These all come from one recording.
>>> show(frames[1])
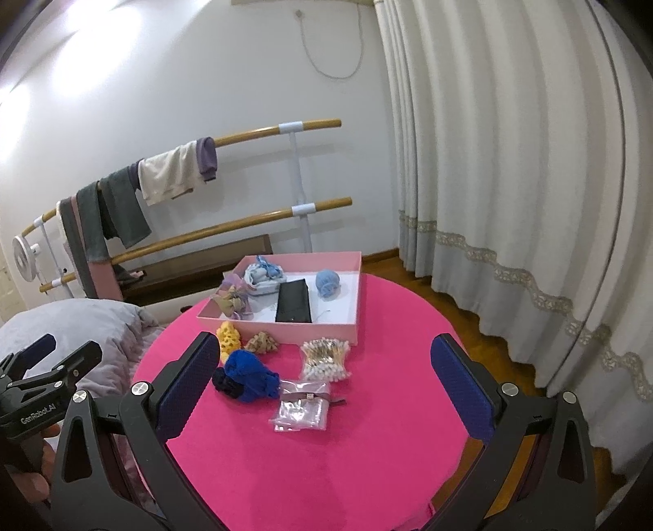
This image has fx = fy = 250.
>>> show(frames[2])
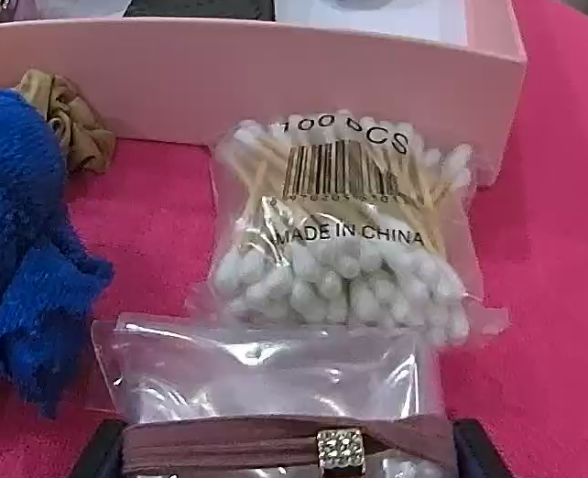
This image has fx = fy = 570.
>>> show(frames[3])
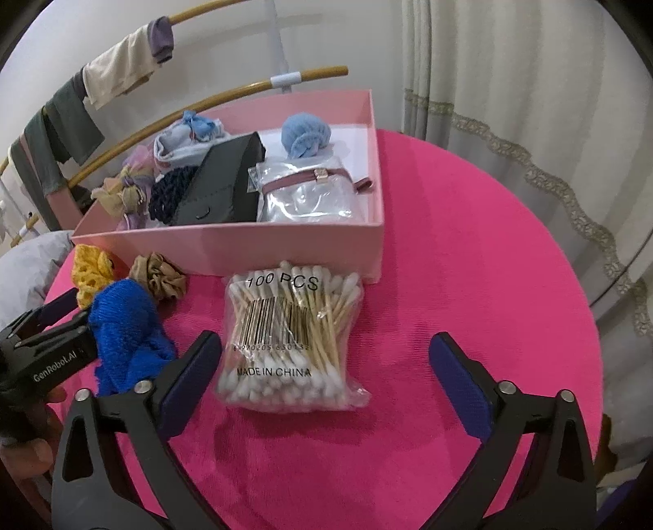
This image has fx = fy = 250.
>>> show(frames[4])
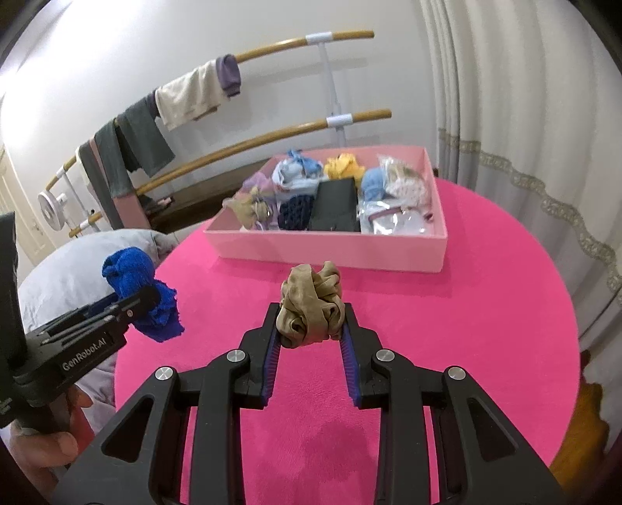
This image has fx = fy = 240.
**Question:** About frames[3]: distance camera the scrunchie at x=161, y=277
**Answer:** 0.14 m

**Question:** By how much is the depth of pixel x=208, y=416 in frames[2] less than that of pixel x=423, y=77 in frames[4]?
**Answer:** 1.06 m

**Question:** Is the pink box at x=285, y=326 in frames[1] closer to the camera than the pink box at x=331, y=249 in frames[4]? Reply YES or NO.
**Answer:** NO

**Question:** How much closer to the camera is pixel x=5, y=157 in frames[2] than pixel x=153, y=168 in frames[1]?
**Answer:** 0.92 m

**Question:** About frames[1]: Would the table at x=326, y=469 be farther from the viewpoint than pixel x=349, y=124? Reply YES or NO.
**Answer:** NO

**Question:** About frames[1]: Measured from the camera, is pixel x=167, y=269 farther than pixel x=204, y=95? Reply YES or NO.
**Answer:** YES

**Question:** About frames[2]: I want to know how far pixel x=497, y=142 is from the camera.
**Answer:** 0.16 m

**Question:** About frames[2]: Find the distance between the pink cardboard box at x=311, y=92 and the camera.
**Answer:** 0.16 m

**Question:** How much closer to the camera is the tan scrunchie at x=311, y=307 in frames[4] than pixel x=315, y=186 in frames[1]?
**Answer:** 1.58 m

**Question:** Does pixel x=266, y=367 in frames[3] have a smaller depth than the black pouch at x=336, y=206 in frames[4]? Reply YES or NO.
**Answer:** YES

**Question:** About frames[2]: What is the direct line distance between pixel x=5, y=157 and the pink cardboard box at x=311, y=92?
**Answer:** 0.09 m

